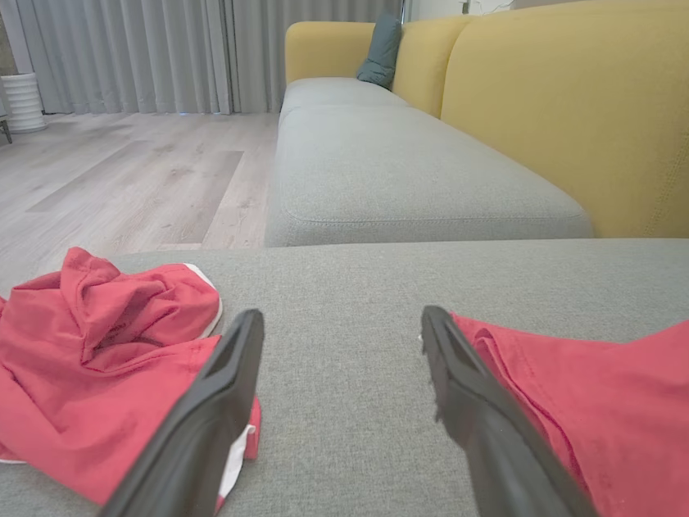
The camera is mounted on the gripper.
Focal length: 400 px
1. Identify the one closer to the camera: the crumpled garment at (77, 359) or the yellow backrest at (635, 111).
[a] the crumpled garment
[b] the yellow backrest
a
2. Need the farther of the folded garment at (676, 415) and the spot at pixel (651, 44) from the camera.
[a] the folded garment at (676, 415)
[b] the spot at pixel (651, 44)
b
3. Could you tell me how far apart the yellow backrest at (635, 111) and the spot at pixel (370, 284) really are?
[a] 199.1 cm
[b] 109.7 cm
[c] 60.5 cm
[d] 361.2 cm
c
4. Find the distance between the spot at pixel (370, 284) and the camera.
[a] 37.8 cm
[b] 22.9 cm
a
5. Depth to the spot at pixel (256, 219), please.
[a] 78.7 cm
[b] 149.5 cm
b
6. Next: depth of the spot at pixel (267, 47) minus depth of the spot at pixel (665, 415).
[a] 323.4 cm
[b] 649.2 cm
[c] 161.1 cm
a
